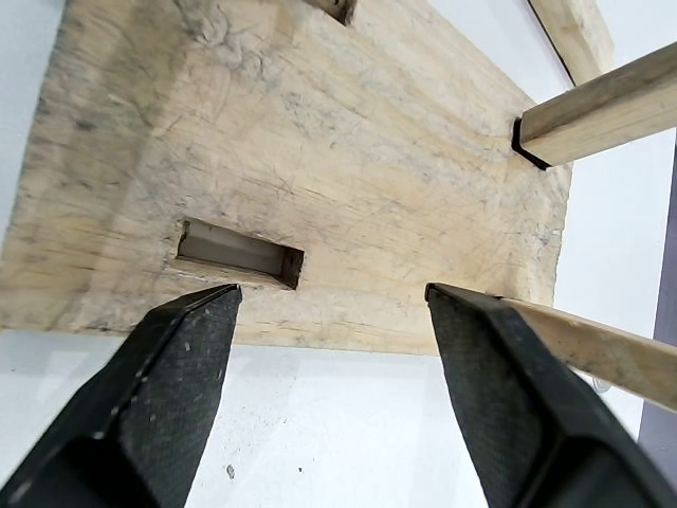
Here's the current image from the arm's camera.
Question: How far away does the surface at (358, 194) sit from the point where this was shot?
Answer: Around 4.9 inches.

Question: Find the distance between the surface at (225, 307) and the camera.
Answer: 3.4 inches from the camera.

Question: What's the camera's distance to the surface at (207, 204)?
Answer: It's roughly 3.9 inches from the lens.

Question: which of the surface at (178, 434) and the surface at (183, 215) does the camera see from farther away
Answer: I think the surface at (183, 215).

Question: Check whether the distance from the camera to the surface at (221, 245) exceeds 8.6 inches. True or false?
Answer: False.

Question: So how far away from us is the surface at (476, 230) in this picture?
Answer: 6.3 inches from the camera.

